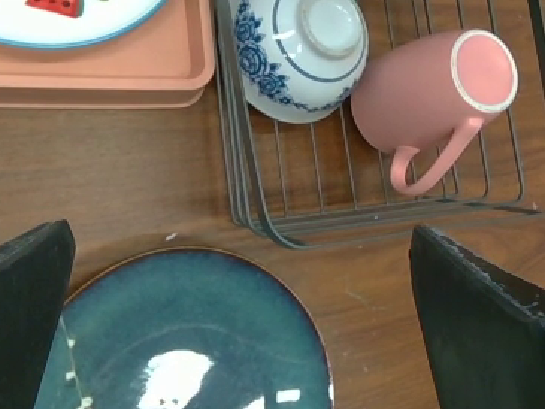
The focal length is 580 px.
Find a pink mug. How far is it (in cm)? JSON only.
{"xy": [442, 85], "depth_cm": 38.1}
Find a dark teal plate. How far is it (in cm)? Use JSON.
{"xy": [187, 381], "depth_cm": 38.3}
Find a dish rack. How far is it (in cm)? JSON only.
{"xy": [309, 185], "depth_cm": 45.7}
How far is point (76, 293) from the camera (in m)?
0.34
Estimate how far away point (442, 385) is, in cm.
12.0
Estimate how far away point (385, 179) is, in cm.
48.8
